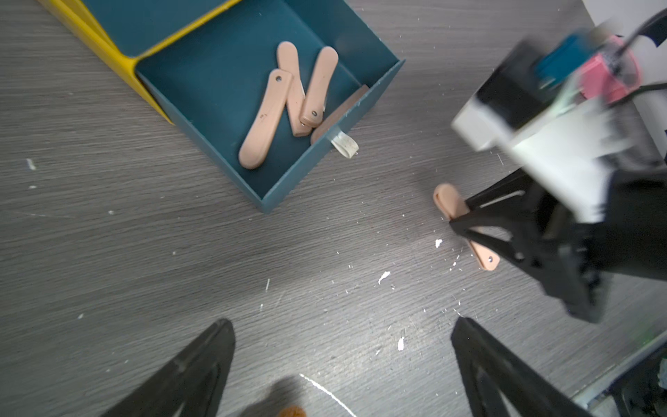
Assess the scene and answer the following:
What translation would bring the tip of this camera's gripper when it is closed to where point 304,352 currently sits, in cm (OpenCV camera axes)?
(-3.0, 7.4, 10.9)

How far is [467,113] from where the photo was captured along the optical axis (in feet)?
0.456

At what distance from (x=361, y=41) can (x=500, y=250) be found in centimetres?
22.7

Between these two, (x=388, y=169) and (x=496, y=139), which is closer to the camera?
(x=496, y=139)

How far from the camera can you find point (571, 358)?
0.272m

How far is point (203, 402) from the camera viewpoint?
0.260 feet

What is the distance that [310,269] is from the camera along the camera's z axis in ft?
0.727

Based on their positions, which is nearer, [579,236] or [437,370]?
[579,236]

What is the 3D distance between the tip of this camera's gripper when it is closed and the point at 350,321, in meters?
0.137

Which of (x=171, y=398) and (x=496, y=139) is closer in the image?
(x=171, y=398)

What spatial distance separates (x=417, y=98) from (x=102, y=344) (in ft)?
1.248

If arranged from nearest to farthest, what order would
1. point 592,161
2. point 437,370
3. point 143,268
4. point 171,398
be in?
point 171,398, point 592,161, point 143,268, point 437,370

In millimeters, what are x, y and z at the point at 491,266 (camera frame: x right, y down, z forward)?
(153, 61, 233)

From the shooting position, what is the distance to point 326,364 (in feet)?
0.677

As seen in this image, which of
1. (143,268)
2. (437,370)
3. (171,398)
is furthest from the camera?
(437,370)

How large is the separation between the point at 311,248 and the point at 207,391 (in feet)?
0.484

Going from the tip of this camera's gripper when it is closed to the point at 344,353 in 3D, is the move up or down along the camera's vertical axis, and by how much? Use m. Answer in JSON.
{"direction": "down", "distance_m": 0.079}

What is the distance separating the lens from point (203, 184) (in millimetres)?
215

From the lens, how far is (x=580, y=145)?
138 millimetres

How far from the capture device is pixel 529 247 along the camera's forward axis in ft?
0.502

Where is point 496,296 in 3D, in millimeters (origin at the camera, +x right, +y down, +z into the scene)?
(179, 102, 266)

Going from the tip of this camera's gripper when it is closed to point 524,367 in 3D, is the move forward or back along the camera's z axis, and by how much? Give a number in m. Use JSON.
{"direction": "back", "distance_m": 0.028}

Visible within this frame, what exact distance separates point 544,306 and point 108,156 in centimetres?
47.8

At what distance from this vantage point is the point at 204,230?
0.206 metres

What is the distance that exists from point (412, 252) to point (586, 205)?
0.146 metres

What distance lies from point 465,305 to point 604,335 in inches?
8.19

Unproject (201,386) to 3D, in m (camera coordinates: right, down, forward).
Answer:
(-0.048, 0.060, 0.081)
